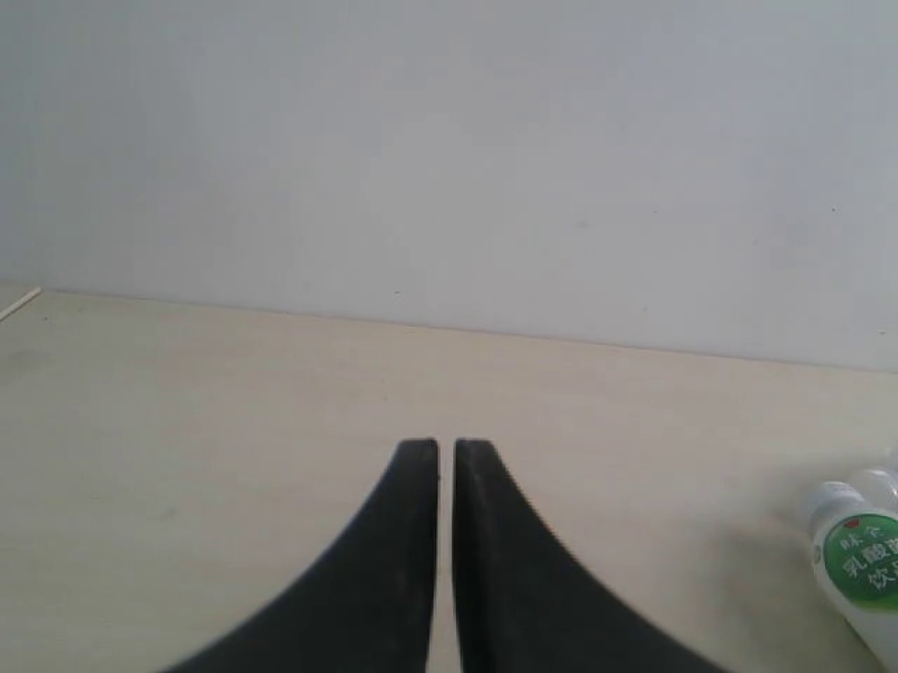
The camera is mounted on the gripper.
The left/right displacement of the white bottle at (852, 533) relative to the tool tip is 220 millimetres to the right.
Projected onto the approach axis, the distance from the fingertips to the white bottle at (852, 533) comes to 212 millimetres.
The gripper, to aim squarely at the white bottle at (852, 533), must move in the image down.
